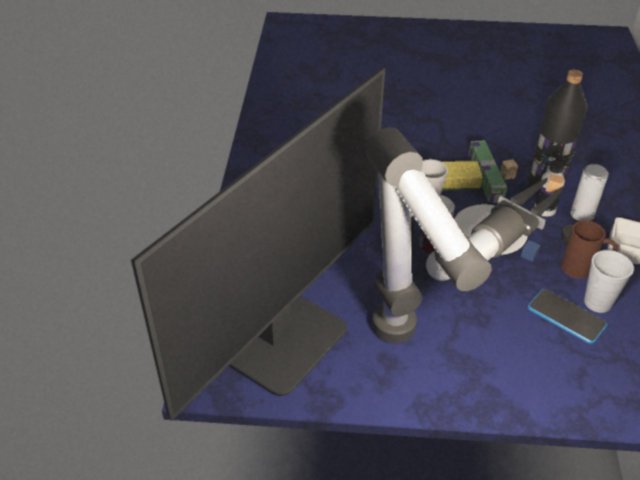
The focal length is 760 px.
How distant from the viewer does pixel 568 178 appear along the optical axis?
6.167ft

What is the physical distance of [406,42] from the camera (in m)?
2.358

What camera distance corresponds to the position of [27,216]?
3171 millimetres

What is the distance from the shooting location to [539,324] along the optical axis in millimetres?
1540

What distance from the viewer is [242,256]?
4.003ft

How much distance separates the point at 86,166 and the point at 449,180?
6.900 ft

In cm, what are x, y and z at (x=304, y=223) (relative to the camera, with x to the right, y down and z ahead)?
(-2.7, -2.9, 134.9)

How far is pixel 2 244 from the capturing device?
120.03 inches

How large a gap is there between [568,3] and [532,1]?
21.4cm

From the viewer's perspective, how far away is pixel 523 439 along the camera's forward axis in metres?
1.363

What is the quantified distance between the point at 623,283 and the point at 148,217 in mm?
2134

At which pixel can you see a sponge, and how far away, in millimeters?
(462, 176), 1818 millimeters

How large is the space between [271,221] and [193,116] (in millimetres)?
2575

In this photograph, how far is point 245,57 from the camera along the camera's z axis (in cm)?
410.7

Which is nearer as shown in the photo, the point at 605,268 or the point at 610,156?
the point at 605,268

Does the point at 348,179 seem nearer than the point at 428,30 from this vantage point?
Yes

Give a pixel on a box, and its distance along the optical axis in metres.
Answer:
(488, 171), 1.822 metres

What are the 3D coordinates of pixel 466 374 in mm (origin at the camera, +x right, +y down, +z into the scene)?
(279, 256, 1449)

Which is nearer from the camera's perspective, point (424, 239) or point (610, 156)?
point (424, 239)
